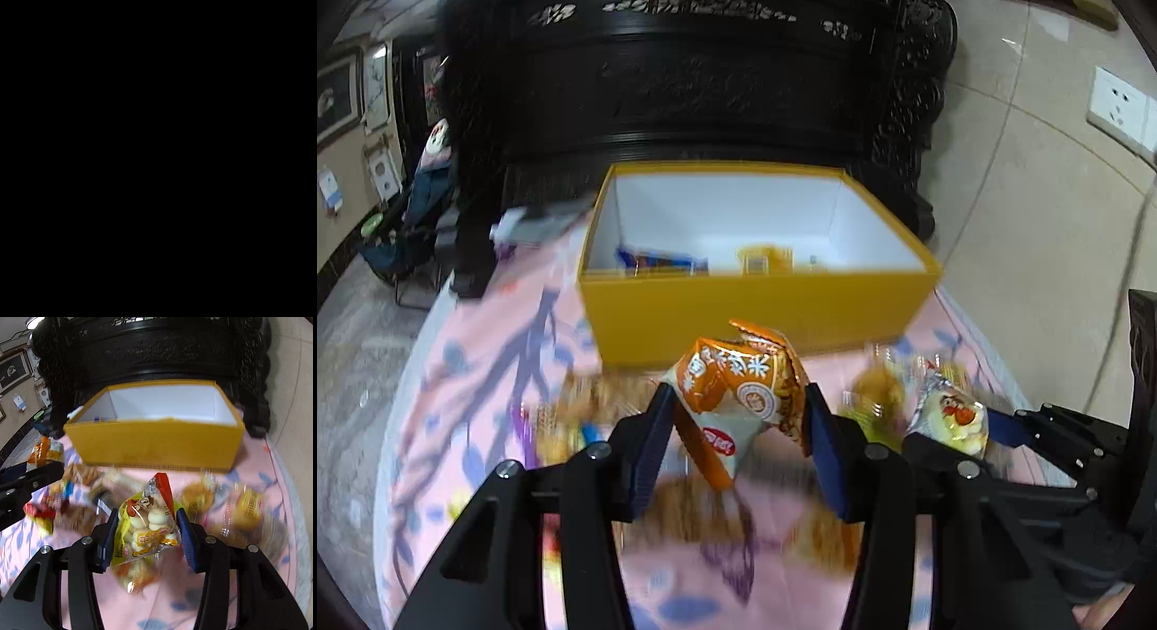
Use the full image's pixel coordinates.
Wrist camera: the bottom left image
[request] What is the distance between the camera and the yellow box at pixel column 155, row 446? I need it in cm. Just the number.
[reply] 24.4
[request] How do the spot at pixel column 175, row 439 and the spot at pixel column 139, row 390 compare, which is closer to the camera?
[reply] spot at pixel column 175, row 439
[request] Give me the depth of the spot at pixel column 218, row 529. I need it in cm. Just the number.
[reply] 18.9
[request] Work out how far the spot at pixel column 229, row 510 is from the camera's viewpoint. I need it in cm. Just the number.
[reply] 21.0
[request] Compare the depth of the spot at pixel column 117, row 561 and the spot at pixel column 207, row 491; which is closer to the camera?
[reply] spot at pixel column 117, row 561
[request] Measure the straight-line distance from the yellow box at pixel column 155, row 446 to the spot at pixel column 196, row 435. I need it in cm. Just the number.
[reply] 7.0
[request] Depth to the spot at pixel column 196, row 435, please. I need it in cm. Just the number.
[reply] 21.2
